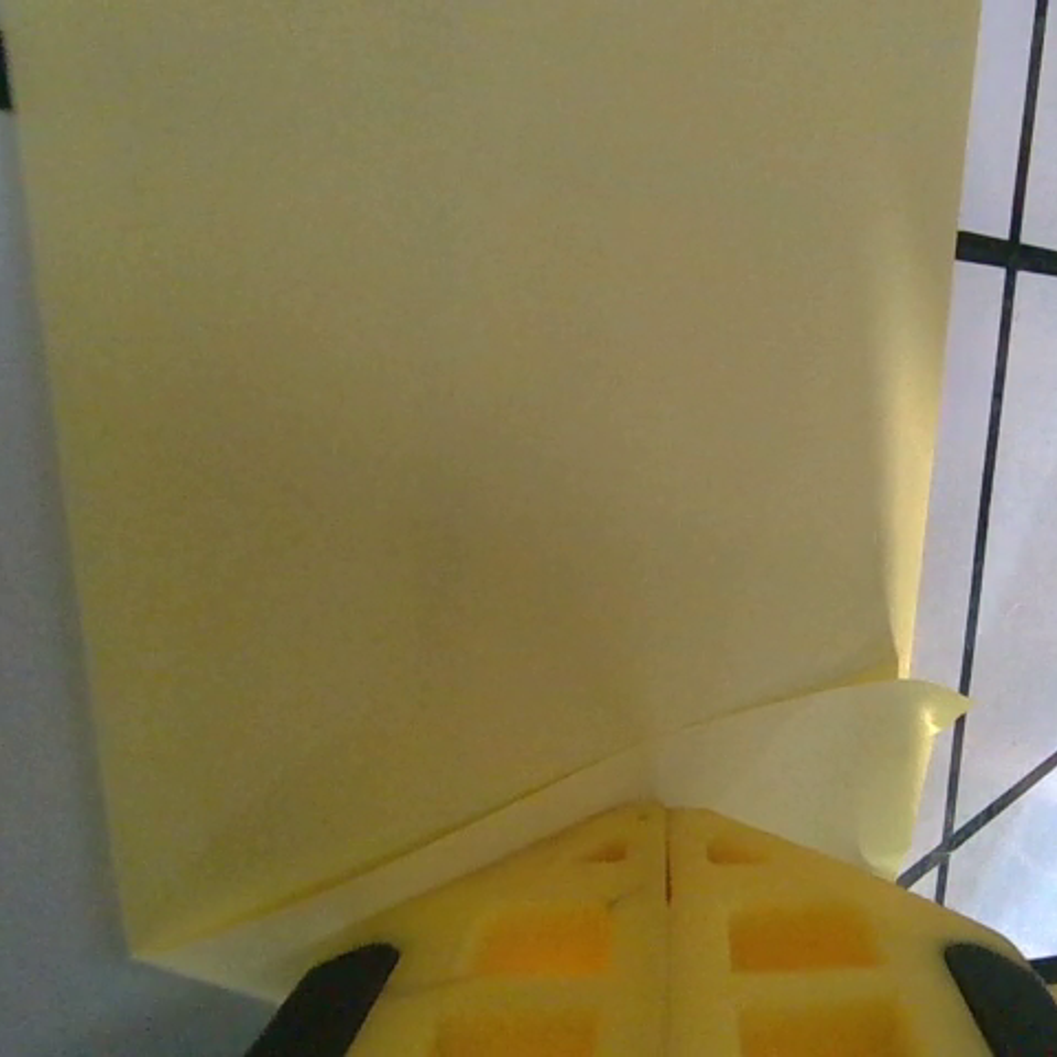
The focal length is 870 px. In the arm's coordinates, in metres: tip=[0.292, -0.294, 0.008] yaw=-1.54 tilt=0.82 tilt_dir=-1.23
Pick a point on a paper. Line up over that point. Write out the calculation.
Paper: at (494, 441)
Spot straight below the gripper: (645, 844)
Offset right in the image: about -0.018 m
Offset up in the image: about 0.046 m
Image right, in the arm's axes = (cos(yaw), sin(yaw)) = (cos(-1.54), sin(-1.54)) = (0.031, -1.000)
Image up, in the arm's axes = (-sin(yaw), cos(yaw)) = (1.000, 0.031)
Move = offset right * image right + offset up * image up = -0.018 * (0.031, -1.000) + 0.046 * (1.000, 0.031) = (0.045, 0.019) m
New position = tip + move = (0.292, -0.294) + (0.045, 0.019) = (0.337, -0.275) m
Distance to move = sqrt(0.045^2 + 0.019^2) = 0.049 m
Lined up to begin with (within 0.02 m)? 0.049 >= 0.02, so no
